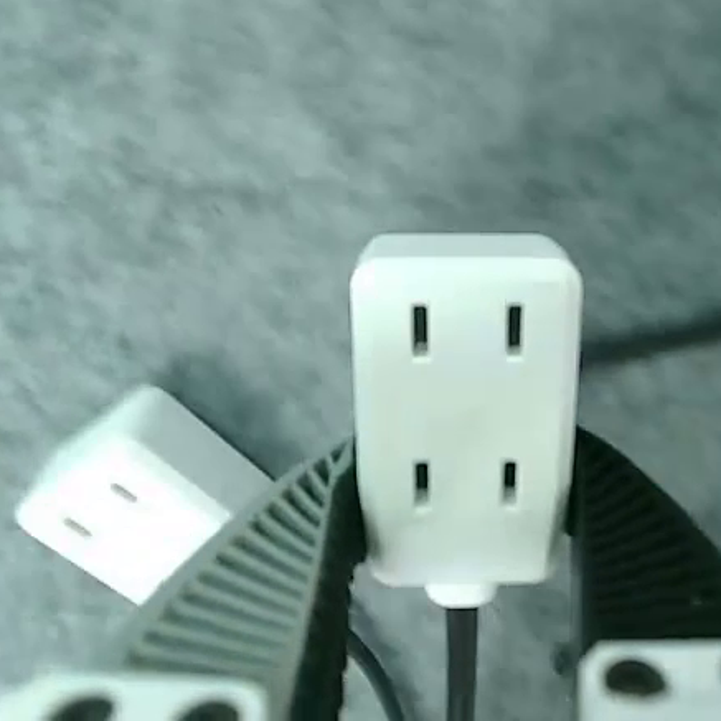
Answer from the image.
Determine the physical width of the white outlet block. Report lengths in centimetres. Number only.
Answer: 3.1
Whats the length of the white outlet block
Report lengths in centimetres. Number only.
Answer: 5.8
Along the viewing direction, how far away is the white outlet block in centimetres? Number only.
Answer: 10.4
